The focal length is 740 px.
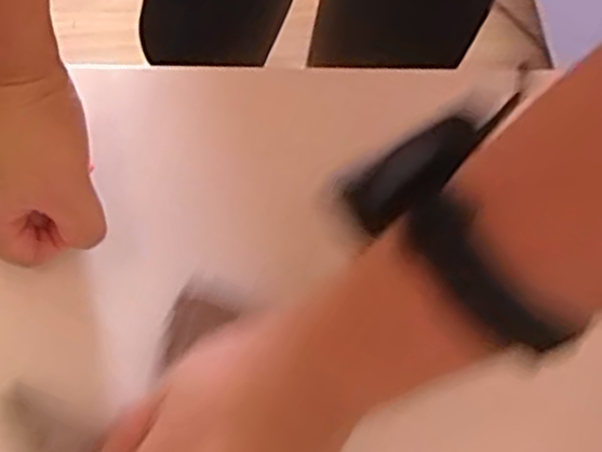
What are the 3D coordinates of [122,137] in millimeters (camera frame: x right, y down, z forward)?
(-95, -48, 393)

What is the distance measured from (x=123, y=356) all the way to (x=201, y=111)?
0.489 ft

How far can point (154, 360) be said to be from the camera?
352 mm

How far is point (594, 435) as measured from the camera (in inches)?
16.09

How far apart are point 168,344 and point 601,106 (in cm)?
20.0

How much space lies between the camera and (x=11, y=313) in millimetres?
354

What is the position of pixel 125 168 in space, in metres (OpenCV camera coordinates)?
(-0.092, -0.031, 0.385)

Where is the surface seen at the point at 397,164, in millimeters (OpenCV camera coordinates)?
(35, -24, 321)

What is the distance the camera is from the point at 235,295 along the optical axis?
0.357 metres

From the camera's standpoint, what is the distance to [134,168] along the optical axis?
1.268ft

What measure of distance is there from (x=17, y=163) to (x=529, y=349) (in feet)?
0.710

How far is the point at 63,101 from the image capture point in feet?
1.055

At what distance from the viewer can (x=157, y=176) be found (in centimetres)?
38.8

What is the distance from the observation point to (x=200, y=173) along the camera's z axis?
0.400 m

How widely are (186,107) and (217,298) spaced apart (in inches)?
4.82

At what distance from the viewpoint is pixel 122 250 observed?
370mm

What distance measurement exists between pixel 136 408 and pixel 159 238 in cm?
9.0
